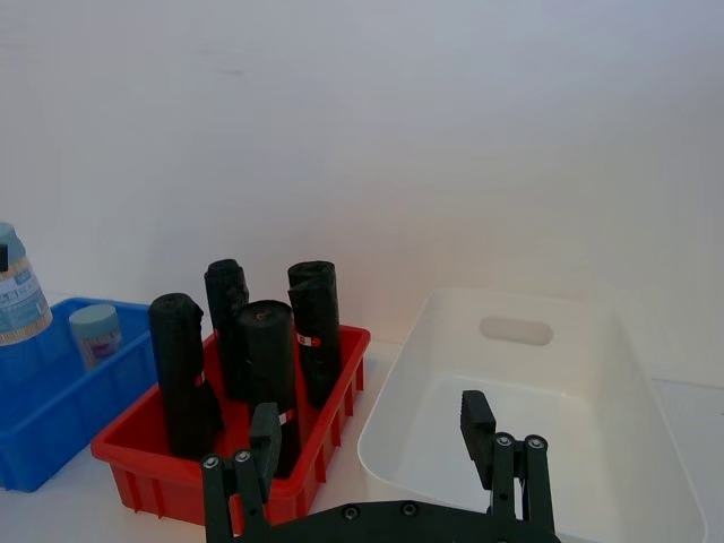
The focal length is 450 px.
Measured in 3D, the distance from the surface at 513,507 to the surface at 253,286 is 56 centimetres.
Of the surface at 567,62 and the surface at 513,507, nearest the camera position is the surface at 513,507.
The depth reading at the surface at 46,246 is 74 centimetres.
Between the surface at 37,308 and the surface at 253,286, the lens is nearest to the surface at 37,308.
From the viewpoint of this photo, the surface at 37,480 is 39 centimetres away.
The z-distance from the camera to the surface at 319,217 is 58 centimetres.
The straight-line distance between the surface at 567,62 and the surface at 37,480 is 63 centimetres.
